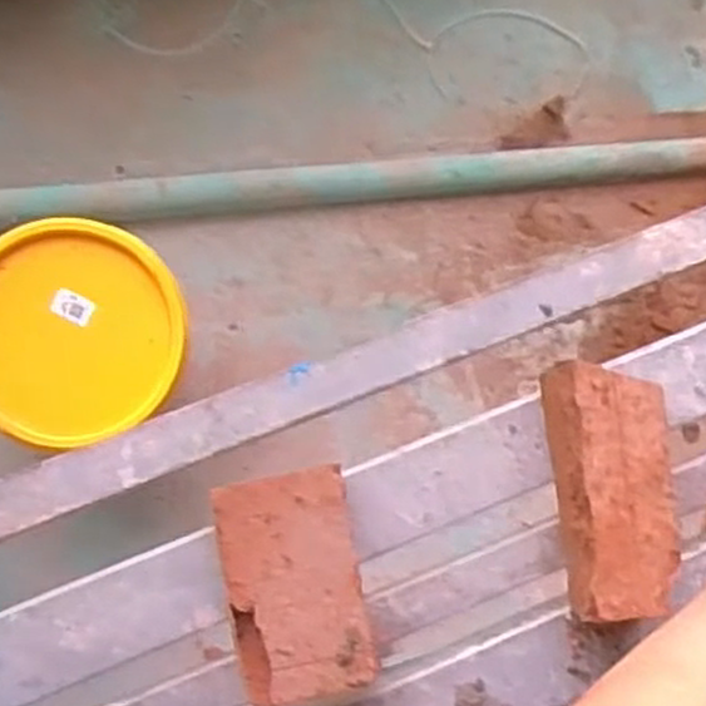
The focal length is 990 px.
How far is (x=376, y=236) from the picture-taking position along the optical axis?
1353 millimetres

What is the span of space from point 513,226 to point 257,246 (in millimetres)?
357

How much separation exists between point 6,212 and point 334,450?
1.717 ft

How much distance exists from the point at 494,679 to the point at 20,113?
111.6 centimetres

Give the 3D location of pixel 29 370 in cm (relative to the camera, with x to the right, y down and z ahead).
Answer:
(-33.8, 1.9, 101.3)

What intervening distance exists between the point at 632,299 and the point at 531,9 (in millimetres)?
423

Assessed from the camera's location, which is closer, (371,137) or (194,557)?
(194,557)

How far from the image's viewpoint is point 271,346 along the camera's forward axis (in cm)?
129.5

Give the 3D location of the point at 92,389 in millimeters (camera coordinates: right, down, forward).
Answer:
(-275, 39, 1024)

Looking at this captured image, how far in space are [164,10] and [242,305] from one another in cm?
43.6

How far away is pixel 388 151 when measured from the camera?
1.364 meters

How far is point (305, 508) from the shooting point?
465 mm

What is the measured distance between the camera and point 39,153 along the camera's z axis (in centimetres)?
134.5

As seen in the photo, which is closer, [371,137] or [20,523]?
[20,523]

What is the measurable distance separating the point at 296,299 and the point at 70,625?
2.824 ft

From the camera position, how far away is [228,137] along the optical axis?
1.336 m

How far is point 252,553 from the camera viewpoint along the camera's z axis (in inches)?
17.97

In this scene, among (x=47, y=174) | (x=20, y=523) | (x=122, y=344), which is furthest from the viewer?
(x=47, y=174)

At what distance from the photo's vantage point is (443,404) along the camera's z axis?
1.314 m

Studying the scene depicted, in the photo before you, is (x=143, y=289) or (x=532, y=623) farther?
(x=143, y=289)

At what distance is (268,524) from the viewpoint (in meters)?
0.459

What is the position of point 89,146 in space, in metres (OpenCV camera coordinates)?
(-0.354, -0.275, 1.327)

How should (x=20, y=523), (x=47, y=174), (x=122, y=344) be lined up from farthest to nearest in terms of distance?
1. (x=47, y=174)
2. (x=122, y=344)
3. (x=20, y=523)
